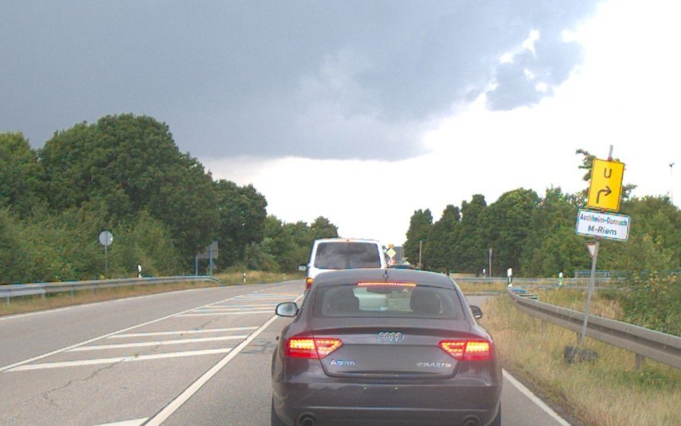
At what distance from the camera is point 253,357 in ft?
57.7

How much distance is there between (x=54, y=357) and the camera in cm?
1716

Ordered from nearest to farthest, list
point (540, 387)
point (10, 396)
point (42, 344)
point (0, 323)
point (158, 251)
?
point (10, 396) → point (540, 387) → point (42, 344) → point (0, 323) → point (158, 251)

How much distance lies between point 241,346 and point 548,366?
719 centimetres

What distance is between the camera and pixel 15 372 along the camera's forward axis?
14794 millimetres

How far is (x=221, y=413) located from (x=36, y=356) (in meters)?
7.13

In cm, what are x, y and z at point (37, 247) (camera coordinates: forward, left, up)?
(4280, 1147, -126)

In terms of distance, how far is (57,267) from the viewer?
136 ft

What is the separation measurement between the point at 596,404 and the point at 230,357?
784 centimetres

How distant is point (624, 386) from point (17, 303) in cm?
2563

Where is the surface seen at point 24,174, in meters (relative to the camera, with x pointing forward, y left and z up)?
(77.09, 21.53, 2.44)

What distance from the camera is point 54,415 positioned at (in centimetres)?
1085

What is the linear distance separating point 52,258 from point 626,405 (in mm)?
34370

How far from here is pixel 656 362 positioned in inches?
543

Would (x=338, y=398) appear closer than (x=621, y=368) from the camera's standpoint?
Yes

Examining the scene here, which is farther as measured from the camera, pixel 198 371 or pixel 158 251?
pixel 158 251

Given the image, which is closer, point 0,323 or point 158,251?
point 0,323

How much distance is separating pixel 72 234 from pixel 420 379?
1679 inches

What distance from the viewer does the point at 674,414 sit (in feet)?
31.0

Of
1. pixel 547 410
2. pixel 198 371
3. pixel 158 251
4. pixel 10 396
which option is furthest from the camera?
pixel 158 251

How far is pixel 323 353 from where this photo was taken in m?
8.10

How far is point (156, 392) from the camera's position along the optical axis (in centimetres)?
1270

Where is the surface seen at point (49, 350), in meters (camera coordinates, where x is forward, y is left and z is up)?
(18.42, 4.75, -2.15)
